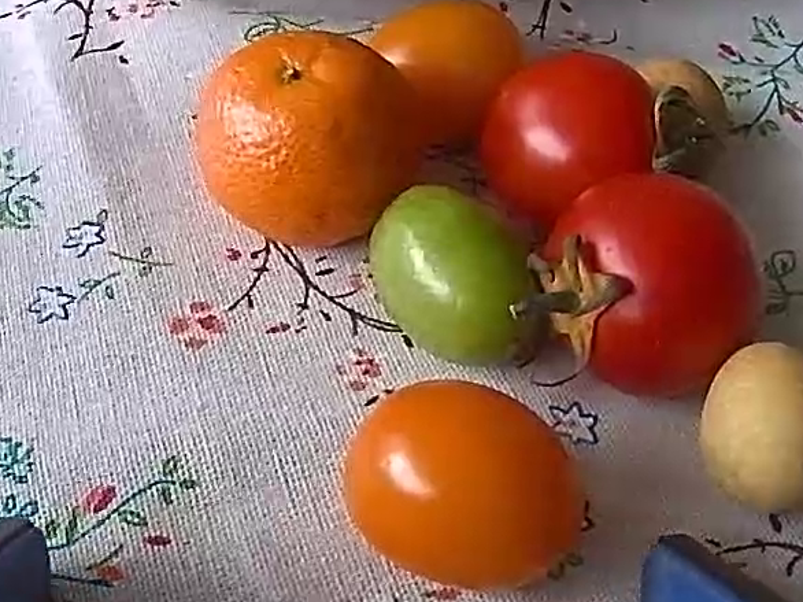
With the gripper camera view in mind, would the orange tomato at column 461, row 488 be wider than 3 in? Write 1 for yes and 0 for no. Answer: 0
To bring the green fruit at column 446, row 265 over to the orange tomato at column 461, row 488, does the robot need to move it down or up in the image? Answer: Down
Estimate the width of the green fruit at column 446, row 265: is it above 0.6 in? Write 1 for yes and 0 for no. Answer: 1
